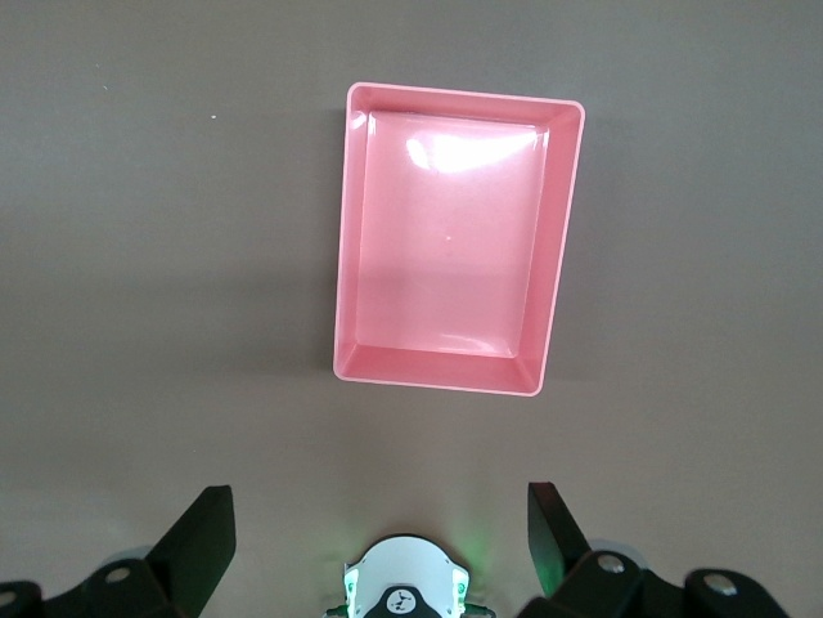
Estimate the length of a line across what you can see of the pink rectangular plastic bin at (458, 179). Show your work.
Physical size ≈ 32.2 cm
Edges: (440, 386), (467, 93)
Size in pixels = sqrt((467 - 440)^2 + (386 - 93)^2) = 294 px
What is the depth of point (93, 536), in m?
0.757
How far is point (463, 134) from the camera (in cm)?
59.8
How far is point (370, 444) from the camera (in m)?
0.705
